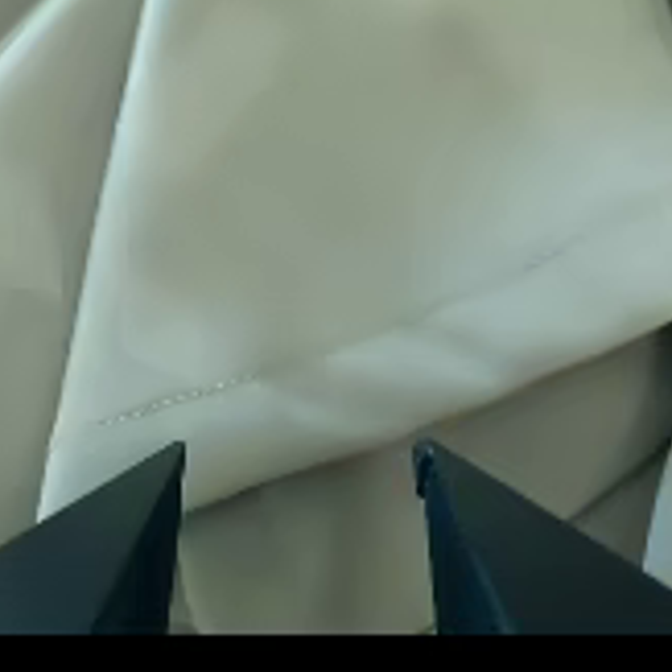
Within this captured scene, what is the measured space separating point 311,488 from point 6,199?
8.9 centimetres

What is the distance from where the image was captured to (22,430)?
8.08 inches

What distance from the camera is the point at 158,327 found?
0.204 m

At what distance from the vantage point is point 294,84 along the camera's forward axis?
209mm

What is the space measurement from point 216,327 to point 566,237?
0.074m

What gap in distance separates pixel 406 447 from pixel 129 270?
2.68 inches

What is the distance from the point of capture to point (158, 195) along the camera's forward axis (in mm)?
207

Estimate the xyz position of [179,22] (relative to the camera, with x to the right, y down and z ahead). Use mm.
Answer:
(-34, -68, 211)

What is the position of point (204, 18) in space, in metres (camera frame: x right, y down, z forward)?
(-0.028, -0.069, 0.211)

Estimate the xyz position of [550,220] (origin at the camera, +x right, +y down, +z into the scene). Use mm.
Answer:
(44, -24, 203)

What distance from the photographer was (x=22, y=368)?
20.7 centimetres

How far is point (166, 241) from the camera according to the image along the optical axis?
0.206 metres

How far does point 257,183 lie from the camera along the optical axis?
207 mm

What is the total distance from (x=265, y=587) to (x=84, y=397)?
53 millimetres

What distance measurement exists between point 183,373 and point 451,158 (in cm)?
7.1

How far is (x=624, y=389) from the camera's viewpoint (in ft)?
0.658

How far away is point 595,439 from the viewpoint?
0.200 meters

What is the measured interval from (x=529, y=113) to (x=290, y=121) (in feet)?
0.163
